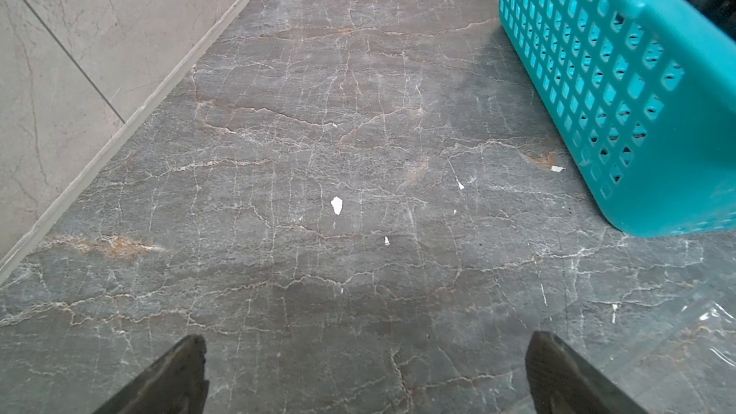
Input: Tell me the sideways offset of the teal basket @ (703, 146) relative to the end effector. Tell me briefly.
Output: Probably 0.110 m right.
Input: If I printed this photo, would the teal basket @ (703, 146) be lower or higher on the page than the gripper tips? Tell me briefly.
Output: The teal basket @ (703, 146) is higher in the photo.
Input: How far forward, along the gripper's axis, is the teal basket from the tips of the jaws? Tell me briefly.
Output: Roughly 0.037 m ahead of the tips.
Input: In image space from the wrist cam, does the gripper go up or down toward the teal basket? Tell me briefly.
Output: In the picture, up.
